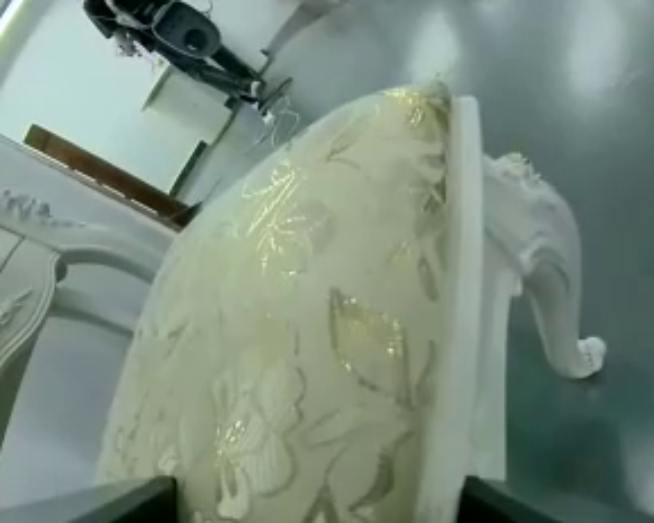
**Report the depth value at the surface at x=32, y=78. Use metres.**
Approximately 2.52 m

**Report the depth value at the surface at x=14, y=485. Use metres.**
Approximately 0.80 m

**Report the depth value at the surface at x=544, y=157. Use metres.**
Approximately 0.53 m

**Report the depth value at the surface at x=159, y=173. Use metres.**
Approximately 3.42 m

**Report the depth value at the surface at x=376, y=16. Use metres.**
Approximately 1.53 m

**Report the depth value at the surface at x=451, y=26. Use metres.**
Approximately 0.97 m

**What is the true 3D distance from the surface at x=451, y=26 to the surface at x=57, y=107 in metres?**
Approximately 3.56 m

